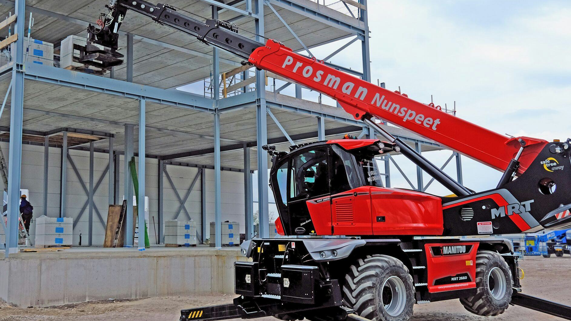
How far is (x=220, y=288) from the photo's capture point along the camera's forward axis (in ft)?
49.5

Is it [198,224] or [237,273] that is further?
[198,224]

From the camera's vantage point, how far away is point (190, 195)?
29.5m

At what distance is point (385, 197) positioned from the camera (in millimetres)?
8526

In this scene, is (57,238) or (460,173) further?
(460,173)

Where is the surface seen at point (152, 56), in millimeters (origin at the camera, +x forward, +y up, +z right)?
(21122, 3824, -4889)

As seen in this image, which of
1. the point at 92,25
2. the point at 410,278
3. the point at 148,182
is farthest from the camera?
the point at 148,182

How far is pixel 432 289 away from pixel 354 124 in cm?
1041

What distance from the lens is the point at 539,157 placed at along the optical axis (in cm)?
833

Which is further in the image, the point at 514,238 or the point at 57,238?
the point at 514,238

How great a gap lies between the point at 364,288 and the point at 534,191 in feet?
9.77

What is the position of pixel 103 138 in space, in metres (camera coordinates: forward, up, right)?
(22.52, 0.86, -7.15)

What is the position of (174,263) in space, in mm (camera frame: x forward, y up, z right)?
(14520, -2627, -2836)

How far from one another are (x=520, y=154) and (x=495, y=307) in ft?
10.2

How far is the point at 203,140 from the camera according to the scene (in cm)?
2345

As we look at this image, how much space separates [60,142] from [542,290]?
18.8 m

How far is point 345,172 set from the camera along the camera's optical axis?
870cm

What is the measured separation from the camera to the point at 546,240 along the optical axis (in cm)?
3600

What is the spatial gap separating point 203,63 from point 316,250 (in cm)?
1567

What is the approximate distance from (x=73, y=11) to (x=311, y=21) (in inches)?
291

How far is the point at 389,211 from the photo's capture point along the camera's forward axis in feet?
28.0

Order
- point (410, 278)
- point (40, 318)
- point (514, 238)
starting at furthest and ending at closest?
point (514, 238) → point (40, 318) → point (410, 278)

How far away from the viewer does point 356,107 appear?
1055 cm
